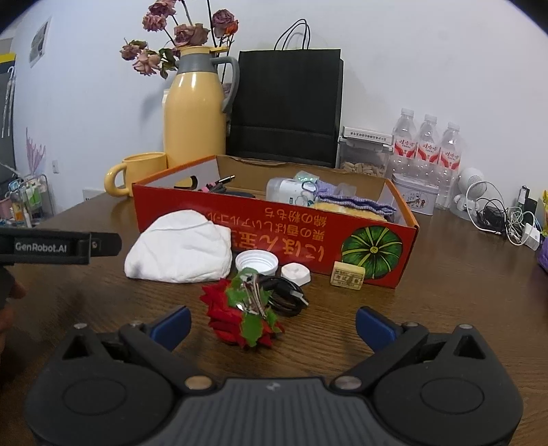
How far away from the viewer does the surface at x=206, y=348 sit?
6.7 inches
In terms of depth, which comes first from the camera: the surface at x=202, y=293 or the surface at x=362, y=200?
the surface at x=202, y=293
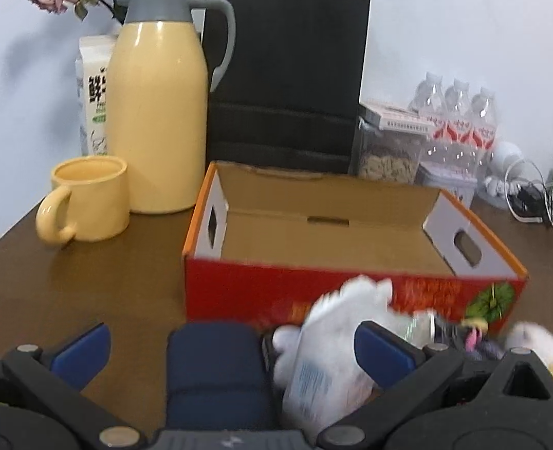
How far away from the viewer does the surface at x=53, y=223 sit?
13.8 inches
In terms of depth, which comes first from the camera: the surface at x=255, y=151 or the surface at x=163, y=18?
the surface at x=163, y=18
